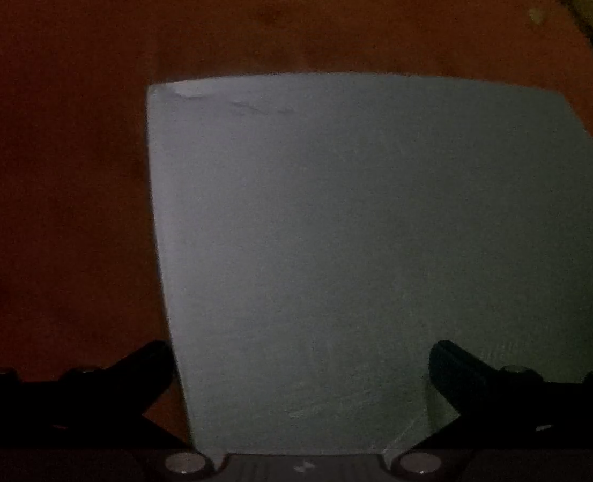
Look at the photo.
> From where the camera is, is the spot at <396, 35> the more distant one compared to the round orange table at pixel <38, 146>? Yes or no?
Yes.
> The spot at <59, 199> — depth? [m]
0.249 m.
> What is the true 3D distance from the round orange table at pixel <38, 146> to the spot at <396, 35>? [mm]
357 mm.
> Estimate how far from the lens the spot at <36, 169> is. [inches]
9.9 in.
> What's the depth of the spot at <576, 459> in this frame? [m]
0.050 m.
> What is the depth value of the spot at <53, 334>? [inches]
8.7 in.
